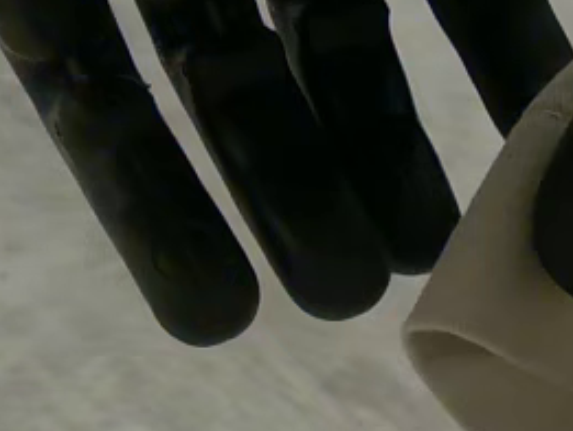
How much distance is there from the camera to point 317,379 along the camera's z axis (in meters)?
0.562

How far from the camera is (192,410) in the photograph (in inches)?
21.13

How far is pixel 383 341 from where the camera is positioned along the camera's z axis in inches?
22.83

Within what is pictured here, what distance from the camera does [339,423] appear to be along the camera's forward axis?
0.558m

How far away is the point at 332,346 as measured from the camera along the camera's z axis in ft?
1.870

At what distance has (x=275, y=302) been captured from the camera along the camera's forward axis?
56.9 cm

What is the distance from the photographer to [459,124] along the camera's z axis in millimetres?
637

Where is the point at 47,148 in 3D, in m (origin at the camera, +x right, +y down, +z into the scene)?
(-0.140, -0.038, 0.554)

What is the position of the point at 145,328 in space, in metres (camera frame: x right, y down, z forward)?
(-0.084, 0.070, 0.542)

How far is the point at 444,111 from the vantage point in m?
0.636

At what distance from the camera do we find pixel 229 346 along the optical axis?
1.815ft
